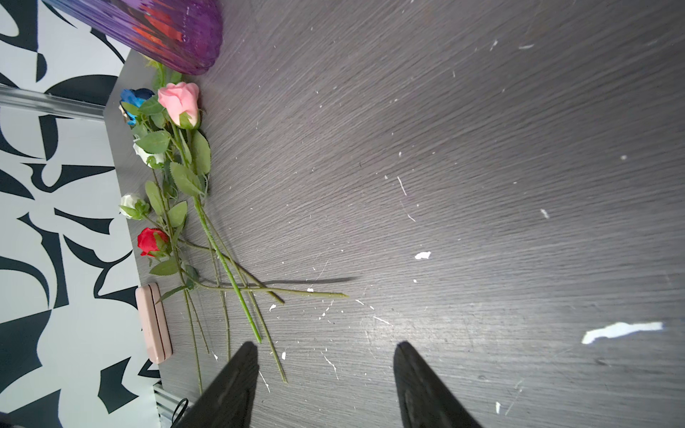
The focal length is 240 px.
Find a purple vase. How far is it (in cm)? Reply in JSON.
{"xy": [172, 30], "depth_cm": 27.5}
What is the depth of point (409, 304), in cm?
20.9
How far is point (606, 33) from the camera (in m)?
0.13
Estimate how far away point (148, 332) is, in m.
0.53
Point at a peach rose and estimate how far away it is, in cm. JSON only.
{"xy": [177, 97], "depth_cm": 33.7}
